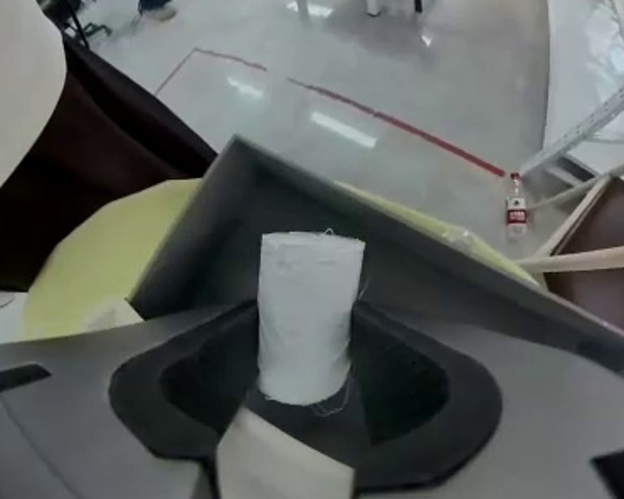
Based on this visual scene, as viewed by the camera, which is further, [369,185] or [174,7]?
[174,7]

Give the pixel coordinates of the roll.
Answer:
[306,313]

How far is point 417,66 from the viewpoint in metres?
0.891

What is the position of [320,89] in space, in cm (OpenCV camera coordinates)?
(4.0, -68.7, 95.3)

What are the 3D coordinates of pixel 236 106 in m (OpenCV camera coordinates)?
(-0.355, -0.641, 1.008)

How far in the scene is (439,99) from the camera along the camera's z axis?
86.8 cm

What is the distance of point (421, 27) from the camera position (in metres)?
0.898

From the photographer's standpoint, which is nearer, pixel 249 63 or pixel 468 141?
pixel 468 141

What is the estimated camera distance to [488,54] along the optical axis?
83.7 centimetres

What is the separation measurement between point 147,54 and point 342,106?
142.0 centimetres

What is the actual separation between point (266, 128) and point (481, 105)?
94.4 cm

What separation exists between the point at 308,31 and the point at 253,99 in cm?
51.1

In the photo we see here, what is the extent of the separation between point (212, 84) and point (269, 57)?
0.328 m

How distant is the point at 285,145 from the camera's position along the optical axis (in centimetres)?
95.7

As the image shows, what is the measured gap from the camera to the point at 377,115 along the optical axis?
90.7cm

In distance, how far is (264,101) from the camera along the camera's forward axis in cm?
98.7

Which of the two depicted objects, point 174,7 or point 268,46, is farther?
point 174,7

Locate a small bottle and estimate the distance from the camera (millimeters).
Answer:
[518,200], 749 millimeters

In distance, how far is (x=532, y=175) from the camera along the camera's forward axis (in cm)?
73.5
